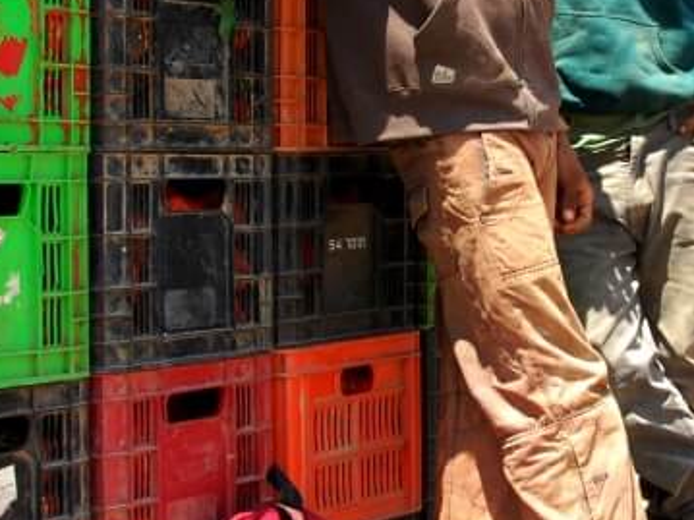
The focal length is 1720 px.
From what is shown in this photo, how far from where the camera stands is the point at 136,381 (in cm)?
359

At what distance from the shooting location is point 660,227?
4.64m

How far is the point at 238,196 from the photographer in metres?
3.86

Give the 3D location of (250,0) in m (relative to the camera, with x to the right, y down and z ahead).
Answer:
(-0.22, -0.59, 3.88)

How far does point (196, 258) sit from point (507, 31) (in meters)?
0.88

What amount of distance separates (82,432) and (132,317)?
0.26 metres

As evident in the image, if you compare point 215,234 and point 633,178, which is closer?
point 215,234

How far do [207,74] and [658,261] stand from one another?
152cm

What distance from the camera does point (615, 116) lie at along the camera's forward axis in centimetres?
462

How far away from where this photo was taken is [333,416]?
4.10 meters

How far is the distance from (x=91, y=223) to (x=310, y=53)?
2.66 feet

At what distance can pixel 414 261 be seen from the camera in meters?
4.41

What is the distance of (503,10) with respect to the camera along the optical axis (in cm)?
391

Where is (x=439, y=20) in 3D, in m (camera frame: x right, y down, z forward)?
(0.20, -0.53, 3.80)

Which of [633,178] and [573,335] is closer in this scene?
[573,335]

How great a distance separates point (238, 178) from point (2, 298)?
0.72 m

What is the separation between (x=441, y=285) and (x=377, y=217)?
32 centimetres

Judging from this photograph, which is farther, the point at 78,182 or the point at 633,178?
the point at 633,178

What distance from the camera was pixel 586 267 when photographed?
458 centimetres

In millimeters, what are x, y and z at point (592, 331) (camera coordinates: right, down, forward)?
(639, 185, 4560)

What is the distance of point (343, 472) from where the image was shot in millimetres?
4140
